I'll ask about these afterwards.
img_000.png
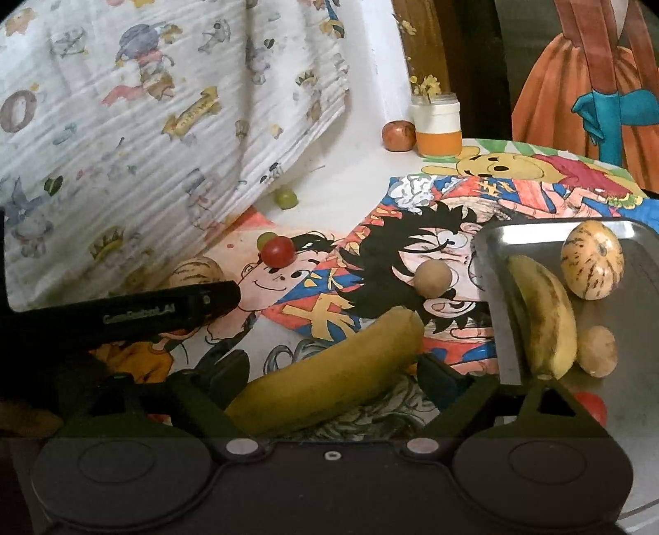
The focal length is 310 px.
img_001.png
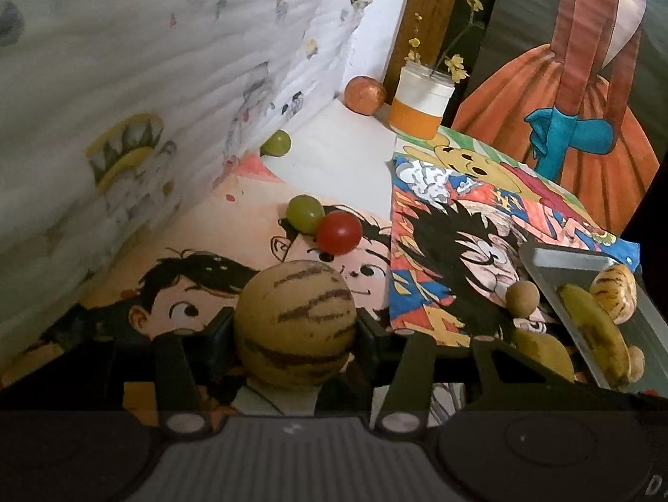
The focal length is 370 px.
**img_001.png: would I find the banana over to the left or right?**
Right

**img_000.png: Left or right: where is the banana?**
Right

